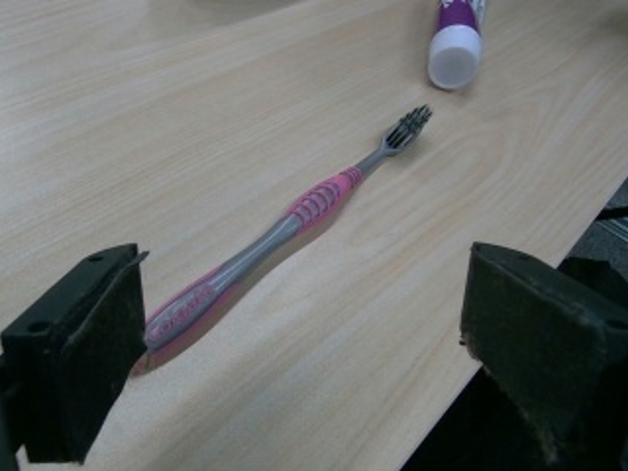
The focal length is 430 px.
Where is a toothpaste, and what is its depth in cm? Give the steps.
Position in the image: (456, 40)
Edge pixels: (433, 41), (479, 46)
Size in the image = √((479 - 433)² + (46 - 41)²) = 46 px
Physical size ≈ 2.6 cm
Distance = focal length × physical size / size in the image = 430 × 2.6 / 46 = 24.3 cm
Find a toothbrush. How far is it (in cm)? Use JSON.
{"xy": [177, 322], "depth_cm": 14.7}
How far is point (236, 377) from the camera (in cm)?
13.9
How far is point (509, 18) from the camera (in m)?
0.334
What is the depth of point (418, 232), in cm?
18.8
